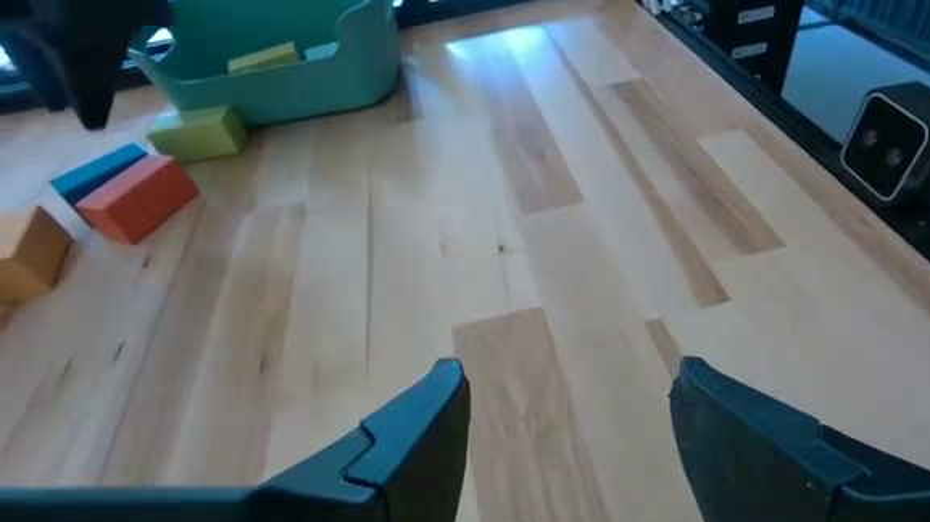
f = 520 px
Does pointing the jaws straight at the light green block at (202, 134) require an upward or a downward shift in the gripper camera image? Up
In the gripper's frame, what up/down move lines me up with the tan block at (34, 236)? 0.022 m down
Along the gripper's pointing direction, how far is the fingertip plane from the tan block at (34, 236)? 0.226 m
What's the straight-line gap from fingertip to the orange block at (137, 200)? 0.370 m
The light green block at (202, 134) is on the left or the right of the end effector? Left
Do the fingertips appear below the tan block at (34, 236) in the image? Yes
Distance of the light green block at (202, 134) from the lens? 0.405 m
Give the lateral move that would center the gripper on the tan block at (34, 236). 0.322 m left
